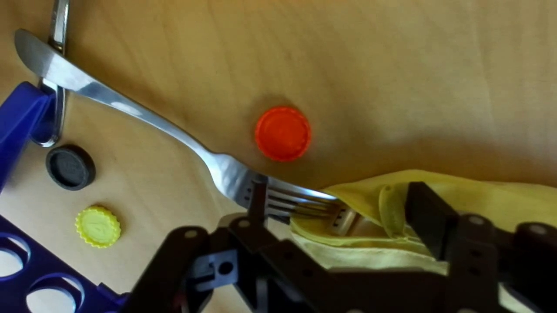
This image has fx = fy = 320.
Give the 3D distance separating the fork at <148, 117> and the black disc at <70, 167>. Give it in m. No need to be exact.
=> ~0.07 m
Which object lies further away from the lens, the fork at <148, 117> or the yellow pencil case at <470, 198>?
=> the fork
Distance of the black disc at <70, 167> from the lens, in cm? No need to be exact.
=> ~21 cm
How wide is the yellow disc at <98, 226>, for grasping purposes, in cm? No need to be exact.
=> ~3 cm
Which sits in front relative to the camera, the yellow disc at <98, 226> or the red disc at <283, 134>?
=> the red disc
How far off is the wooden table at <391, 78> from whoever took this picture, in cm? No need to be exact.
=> ~16 cm
